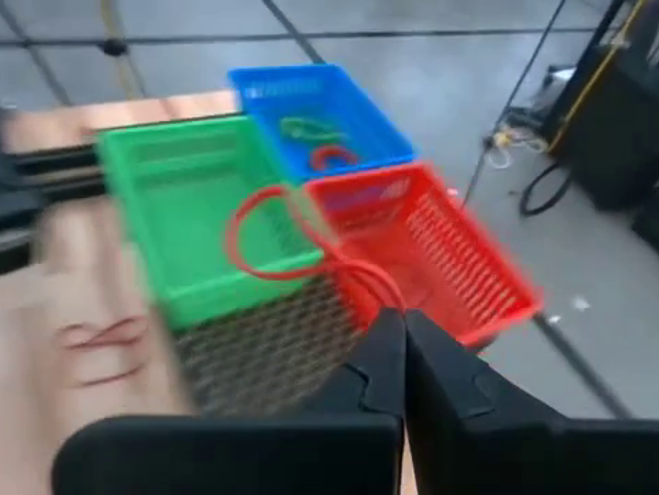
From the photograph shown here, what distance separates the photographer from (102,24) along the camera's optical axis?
2.515 metres

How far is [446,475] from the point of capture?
6.8 centimetres

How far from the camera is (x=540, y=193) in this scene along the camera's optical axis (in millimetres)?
2070

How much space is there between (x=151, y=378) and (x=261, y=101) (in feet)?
0.898

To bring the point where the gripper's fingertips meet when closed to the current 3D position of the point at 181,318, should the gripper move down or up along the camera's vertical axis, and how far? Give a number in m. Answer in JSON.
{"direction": "down", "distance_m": 0.024}

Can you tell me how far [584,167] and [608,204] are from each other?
0.216 meters

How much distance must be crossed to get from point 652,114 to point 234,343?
2.126 meters

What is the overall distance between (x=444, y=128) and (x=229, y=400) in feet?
7.618

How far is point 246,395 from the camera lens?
271 mm

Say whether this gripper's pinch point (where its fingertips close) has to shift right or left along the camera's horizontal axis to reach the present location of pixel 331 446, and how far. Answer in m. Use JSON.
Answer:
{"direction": "left", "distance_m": 0.019}

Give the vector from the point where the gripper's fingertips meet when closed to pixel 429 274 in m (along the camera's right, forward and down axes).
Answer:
(0.061, 0.243, 0.002)

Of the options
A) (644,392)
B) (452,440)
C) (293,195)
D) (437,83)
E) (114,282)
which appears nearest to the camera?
(452,440)

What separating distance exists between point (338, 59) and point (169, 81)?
3.253 feet

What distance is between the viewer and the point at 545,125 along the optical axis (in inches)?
91.79

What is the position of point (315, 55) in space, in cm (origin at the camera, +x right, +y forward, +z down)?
(-7.9, 267.8, -114.4)

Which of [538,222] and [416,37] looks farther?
[416,37]

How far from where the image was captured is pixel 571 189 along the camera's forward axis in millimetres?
2181

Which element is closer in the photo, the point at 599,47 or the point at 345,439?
the point at 345,439

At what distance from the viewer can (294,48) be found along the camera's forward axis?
9.049 ft

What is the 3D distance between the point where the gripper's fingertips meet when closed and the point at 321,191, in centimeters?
22.9

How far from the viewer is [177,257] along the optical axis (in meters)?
0.331

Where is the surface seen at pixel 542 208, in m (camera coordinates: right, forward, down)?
(0.940, 1.884, -0.172)

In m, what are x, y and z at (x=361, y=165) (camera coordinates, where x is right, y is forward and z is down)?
(0.026, 0.346, -0.063)

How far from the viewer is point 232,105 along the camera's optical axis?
27.58 inches

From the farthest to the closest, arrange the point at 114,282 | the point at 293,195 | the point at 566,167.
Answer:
the point at 566,167 > the point at 114,282 > the point at 293,195

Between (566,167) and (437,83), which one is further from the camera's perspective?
(437,83)

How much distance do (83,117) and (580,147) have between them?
7.112 feet
